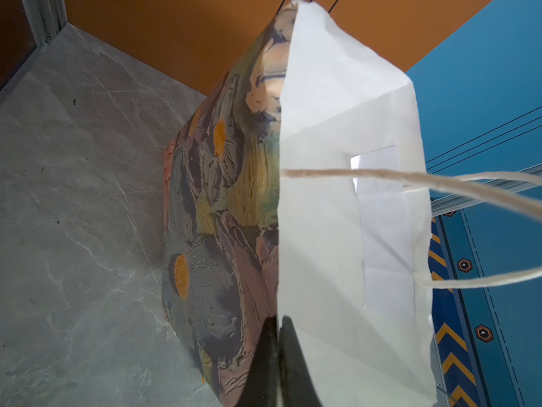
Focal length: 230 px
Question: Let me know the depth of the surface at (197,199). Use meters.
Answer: Approx. 0.154 m

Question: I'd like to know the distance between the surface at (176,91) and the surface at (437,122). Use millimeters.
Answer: Approx. 645 mm

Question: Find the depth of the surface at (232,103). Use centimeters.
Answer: Approx. 11.2 cm

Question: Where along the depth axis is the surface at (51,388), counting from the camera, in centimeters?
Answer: Approx. 29.6 cm

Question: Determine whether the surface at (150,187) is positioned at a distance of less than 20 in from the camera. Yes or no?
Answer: Yes

